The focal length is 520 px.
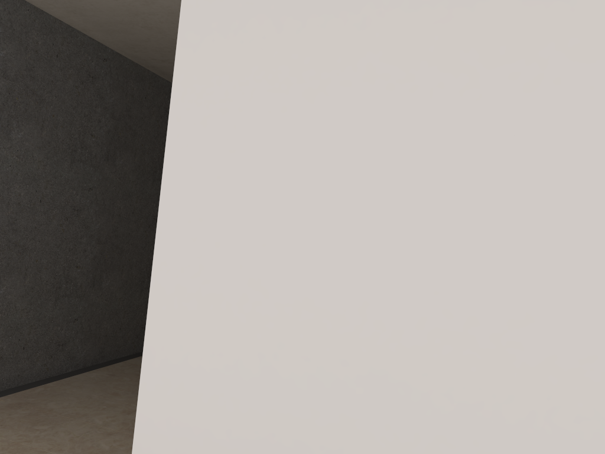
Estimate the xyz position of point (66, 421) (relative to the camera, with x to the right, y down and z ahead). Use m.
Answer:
(-1.35, 1.12, 3.01)

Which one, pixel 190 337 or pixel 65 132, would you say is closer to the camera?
pixel 190 337

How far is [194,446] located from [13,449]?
1.45m

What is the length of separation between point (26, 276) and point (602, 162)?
3432 millimetres

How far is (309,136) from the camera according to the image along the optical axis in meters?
1.63

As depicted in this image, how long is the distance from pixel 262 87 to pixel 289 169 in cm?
29

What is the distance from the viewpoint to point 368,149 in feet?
5.14

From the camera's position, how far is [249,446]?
5.38 feet

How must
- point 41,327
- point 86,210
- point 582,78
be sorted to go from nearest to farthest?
1. point 582,78
2. point 41,327
3. point 86,210

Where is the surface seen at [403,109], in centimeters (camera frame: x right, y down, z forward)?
(30, -34, 154)

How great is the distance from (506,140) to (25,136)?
309 centimetres

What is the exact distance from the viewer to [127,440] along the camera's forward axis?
2.84 m

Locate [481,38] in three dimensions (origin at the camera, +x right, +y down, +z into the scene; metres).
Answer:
(0.51, -0.53, 1.48)

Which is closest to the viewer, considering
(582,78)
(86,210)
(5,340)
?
(582,78)

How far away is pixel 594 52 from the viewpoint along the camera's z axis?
1.38m

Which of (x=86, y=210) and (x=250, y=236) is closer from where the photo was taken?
(x=250, y=236)

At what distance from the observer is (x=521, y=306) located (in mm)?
1408

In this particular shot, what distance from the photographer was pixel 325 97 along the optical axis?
162 centimetres

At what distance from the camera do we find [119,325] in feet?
14.7

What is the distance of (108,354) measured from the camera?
14.4ft

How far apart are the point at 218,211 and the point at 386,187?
55 cm

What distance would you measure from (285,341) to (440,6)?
110cm

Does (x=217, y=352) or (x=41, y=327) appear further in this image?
(x=41, y=327)
